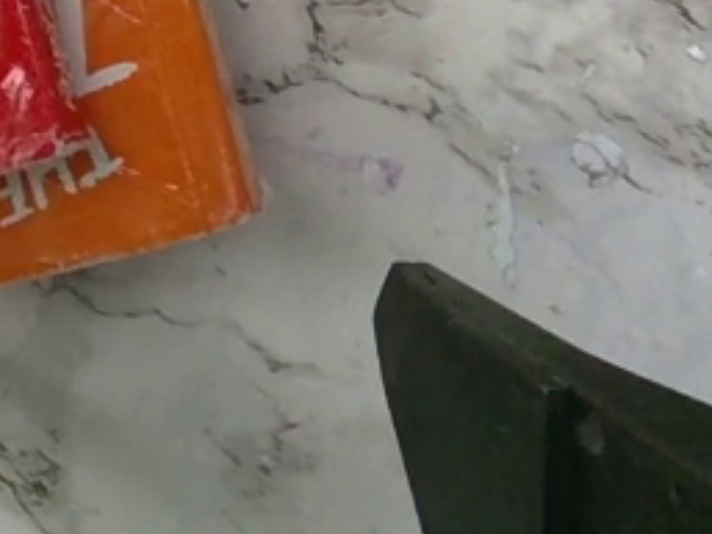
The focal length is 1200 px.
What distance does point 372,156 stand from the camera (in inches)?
7.99

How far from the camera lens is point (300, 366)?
0.691ft

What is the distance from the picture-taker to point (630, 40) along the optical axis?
0.655ft

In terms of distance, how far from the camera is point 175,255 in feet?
0.678

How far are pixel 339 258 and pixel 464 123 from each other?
30 millimetres

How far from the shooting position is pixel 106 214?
6.16 inches

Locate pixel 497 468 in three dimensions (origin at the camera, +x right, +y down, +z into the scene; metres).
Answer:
(0.012, 0.018, 0.118)

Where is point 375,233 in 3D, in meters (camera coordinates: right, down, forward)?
(0.002, -0.006, 0.206)

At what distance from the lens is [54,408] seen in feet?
0.696

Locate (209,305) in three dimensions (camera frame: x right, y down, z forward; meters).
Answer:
(-0.026, 0.007, 0.208)

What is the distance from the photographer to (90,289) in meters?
0.208

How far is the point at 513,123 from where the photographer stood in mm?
202

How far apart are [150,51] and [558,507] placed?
0.260 ft

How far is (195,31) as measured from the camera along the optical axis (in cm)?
15.4

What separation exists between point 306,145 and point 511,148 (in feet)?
0.106
